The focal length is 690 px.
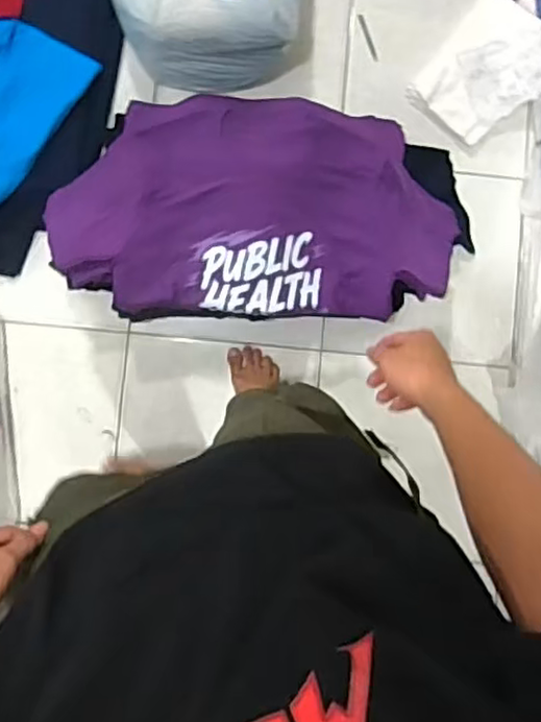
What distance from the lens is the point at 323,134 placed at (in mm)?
1120

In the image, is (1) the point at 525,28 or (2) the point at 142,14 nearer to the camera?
(2) the point at 142,14

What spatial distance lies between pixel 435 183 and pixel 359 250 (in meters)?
0.301

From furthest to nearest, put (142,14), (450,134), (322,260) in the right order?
(450,134) → (322,260) → (142,14)

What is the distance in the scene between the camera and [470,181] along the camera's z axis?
1358 mm

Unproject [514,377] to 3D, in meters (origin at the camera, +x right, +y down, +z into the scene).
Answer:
(0.476, 0.024, 1.373)

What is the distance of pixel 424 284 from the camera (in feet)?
4.067

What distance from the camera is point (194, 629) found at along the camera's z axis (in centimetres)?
36.7

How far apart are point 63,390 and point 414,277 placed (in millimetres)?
723

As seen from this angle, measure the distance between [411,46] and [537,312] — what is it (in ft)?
1.921

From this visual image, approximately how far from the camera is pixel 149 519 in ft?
1.835

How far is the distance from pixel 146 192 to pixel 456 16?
73.9 cm

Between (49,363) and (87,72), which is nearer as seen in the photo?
(87,72)

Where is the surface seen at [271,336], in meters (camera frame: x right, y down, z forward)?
(0.002, -0.055, 1.391)

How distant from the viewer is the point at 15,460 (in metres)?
1.385

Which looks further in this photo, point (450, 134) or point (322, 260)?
point (450, 134)

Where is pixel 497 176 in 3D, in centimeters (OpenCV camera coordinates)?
(46.1, -37.5, 135.9)

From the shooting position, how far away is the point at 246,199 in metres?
1.131

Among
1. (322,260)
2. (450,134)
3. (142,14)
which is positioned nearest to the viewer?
(142,14)

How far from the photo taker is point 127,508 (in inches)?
23.64

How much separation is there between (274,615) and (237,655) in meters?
0.027

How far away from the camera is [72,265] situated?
1217 millimetres

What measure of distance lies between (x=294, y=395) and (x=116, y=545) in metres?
0.314
